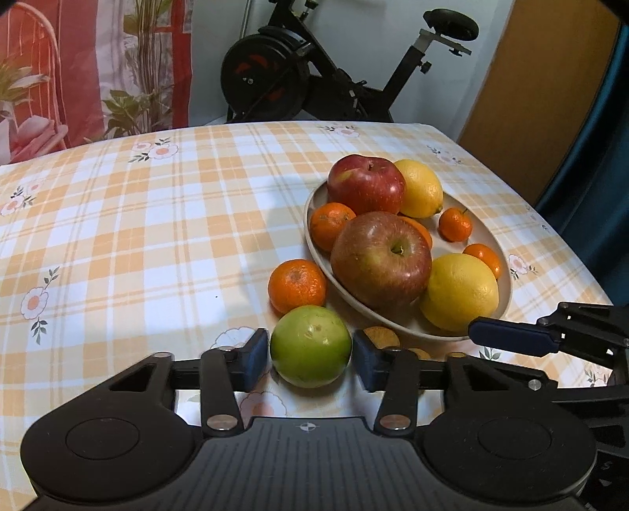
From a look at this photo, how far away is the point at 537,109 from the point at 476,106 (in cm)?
18.6

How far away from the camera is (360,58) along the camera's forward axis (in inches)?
43.63

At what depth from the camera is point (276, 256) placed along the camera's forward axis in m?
0.228

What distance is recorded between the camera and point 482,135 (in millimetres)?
665

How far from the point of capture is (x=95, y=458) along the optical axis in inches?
1.53

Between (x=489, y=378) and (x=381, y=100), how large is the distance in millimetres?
1161

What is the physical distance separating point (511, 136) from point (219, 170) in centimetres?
78.1

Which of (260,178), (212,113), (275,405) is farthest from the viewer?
(212,113)

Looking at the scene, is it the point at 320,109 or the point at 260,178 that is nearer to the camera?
the point at 260,178

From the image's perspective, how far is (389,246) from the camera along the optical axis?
0.552 feet

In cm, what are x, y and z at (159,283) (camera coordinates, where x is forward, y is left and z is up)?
(19.2, 10.6, -1.2)

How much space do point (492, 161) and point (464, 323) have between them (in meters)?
0.759

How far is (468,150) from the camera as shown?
0.718 m

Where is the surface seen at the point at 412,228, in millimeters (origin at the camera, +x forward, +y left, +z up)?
(181, -67, 25)

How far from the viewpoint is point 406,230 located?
0.578ft

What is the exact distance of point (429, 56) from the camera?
3.169 ft

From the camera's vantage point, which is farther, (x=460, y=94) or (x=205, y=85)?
(x=205, y=85)

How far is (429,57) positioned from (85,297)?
1.421 meters

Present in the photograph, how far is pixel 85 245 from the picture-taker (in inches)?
7.80

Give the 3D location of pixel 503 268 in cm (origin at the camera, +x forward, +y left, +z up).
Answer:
(23.1, -18.2, -0.1)

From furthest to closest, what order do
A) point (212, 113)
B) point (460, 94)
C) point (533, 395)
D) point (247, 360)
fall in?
point (212, 113) → point (460, 94) → point (247, 360) → point (533, 395)

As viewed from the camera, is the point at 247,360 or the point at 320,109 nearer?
the point at 247,360

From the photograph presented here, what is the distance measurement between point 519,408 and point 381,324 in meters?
0.125
